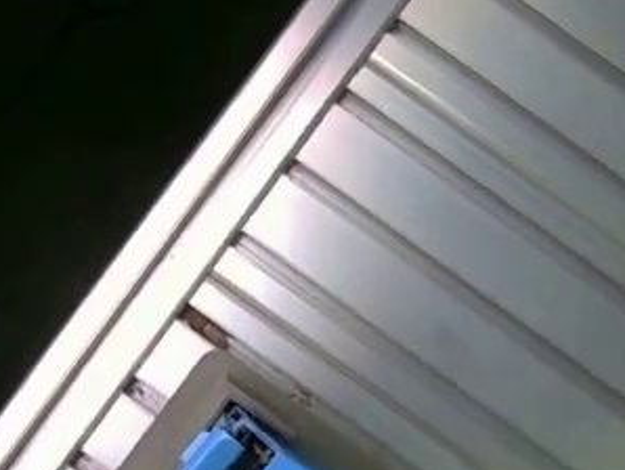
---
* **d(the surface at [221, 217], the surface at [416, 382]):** 11.2 cm
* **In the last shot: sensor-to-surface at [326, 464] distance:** 34.9 cm
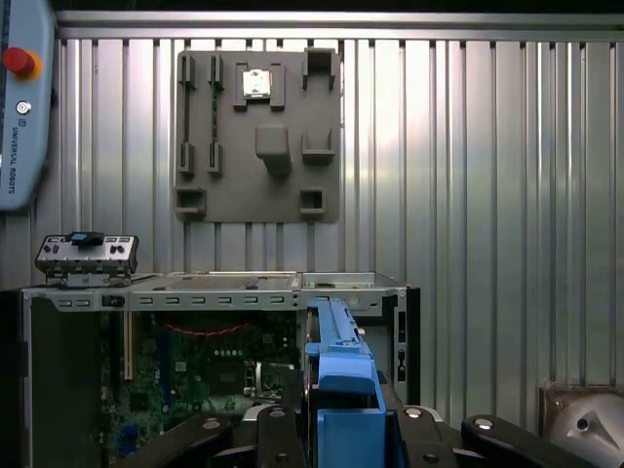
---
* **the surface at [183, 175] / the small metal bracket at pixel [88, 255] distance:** 16.1 cm
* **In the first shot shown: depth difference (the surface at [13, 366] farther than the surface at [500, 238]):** 75.2 cm
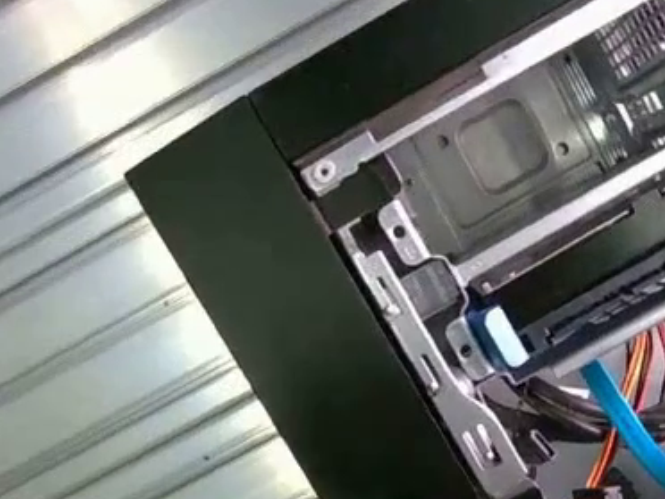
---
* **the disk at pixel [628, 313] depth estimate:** 19.2 cm
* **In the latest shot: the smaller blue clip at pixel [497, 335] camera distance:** 18.0 cm
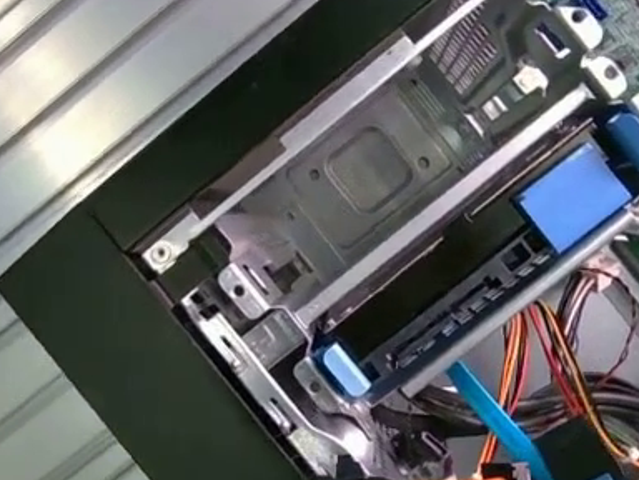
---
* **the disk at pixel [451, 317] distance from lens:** 19.6 cm
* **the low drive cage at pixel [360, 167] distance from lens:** 34.8 cm
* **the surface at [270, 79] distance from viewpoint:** 17.7 cm
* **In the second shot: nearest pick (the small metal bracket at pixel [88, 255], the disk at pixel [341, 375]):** The disk
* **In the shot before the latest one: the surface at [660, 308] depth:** 18.9 cm
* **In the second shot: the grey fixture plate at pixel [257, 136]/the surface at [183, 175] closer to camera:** The grey fixture plate at pixel [257, 136]
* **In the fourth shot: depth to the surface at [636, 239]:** 32.6 cm
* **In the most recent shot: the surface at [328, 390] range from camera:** 19.4 cm
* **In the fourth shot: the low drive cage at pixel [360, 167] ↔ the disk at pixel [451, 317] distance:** 16.4 cm
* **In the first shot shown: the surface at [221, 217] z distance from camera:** 36.6 cm
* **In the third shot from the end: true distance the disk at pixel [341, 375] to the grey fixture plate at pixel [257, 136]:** 27.3 cm
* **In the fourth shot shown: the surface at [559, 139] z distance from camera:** 19.3 cm
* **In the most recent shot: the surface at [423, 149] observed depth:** 34.5 cm
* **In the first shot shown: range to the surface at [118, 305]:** 35.5 cm
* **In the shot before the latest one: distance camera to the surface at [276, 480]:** 35.5 cm
